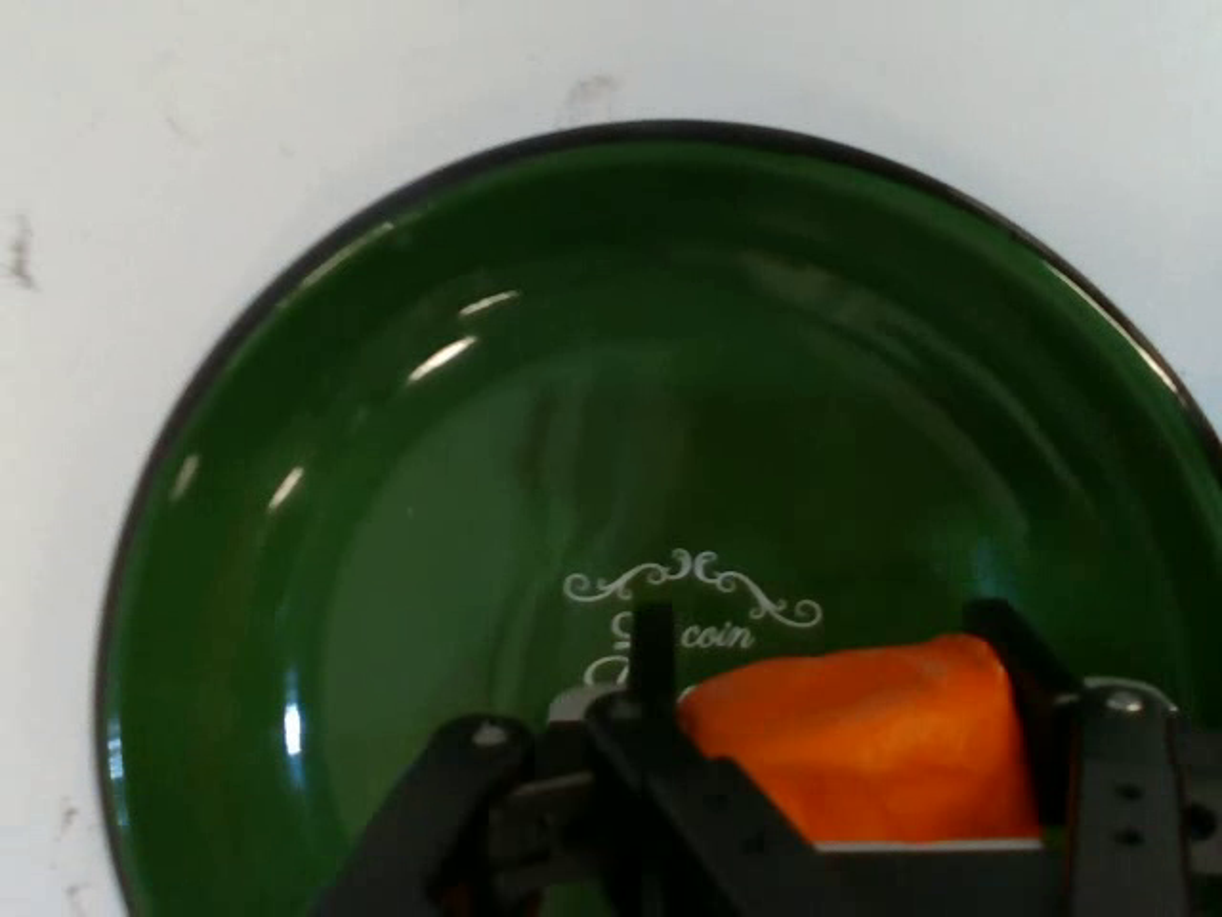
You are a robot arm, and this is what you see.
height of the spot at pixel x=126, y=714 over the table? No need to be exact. About 3 cm.
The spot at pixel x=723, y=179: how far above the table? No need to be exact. About 2 cm.
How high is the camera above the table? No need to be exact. About 25 cm.
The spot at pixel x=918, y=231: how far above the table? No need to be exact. About 2 cm.
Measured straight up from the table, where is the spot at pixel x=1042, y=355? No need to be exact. About 2 cm.
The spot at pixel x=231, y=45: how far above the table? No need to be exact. About 0 cm.
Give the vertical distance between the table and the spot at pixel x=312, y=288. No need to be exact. About 3 cm.
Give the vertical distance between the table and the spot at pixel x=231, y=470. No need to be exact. About 2 cm.
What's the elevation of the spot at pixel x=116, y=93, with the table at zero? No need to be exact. About 0 cm.
